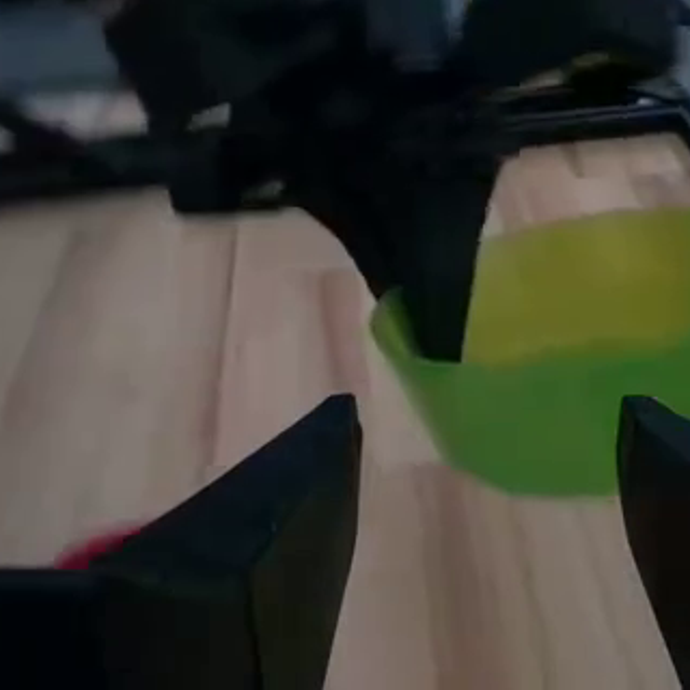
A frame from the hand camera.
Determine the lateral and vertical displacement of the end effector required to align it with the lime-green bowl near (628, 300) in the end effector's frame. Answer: Right by 0.068 m, down by 0.035 m.
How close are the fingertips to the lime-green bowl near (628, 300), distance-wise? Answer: 0.170 m.
